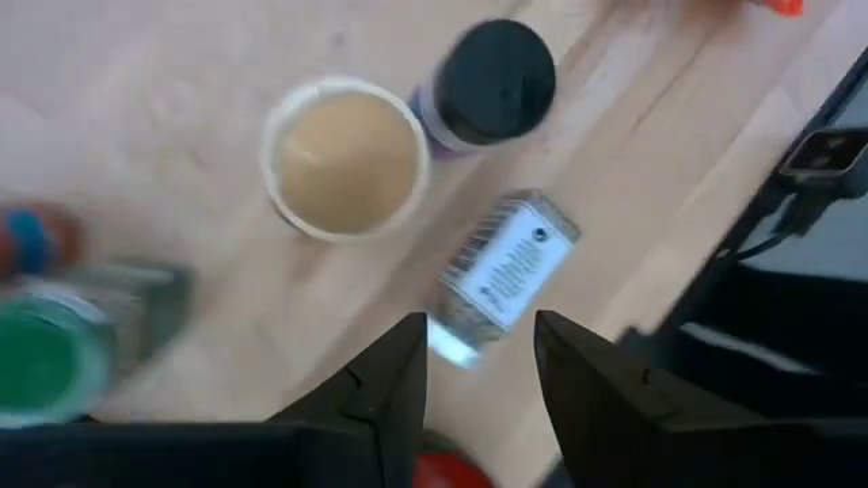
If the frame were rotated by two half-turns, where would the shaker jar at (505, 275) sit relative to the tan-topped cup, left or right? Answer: right
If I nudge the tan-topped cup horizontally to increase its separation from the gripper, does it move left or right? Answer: left
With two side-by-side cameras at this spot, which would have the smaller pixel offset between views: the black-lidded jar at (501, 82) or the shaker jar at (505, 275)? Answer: the shaker jar
